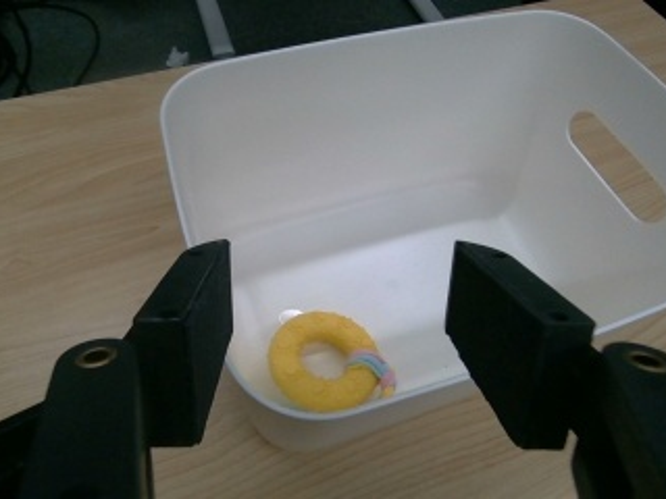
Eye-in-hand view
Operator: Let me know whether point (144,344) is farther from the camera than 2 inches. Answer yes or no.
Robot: yes
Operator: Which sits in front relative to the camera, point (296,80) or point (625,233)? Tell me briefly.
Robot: Point (296,80) is the nearer one.
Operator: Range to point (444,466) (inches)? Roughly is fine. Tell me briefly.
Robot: Estimated at 11 inches.
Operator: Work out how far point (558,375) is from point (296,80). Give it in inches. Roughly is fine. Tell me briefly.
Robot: About 8 inches, straight-line.
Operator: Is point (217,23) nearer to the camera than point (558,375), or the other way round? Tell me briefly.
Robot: Point (558,375) is closer to the camera.
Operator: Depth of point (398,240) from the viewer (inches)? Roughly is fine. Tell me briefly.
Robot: 14 inches.
